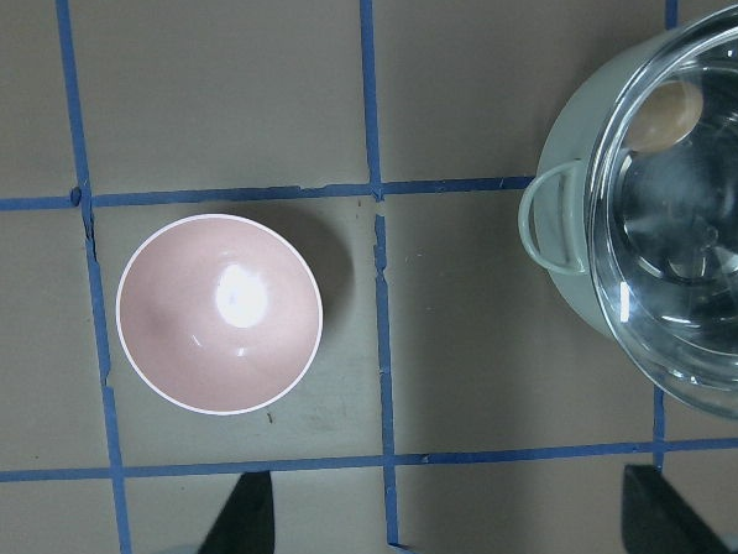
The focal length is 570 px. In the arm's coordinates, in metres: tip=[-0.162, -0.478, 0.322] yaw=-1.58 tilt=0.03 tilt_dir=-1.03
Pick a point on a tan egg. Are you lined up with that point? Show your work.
Tan egg: at (671, 109)
Where the gripper would land: (407, 307)
Error right in the picture: about 0.180 m
Error up in the picture: about 0.145 m
Picture right, in the arm's axes = (cos(yaw), sin(yaw)) = (cos(-1.58), sin(-1.58)) = (-0.009, -1.000)
Picture up, in the arm's axes = (-sin(yaw), cos(yaw)) = (1.000, -0.009)
Move = error right * picture right + error up * picture up = 0.180 * (-0.009, -1.000) + 0.145 * (1.000, -0.009) = (0.143, -0.181) m
Goal = tip + move = (-0.162, -0.478) + (0.143, -0.181) = (-0.019, -0.659) m
Distance to move = sqrt(0.143^2 + (-0.181)^2) = 0.231 m
Lined up (within 0.02 m)? 0.231 >= 0.02, so no
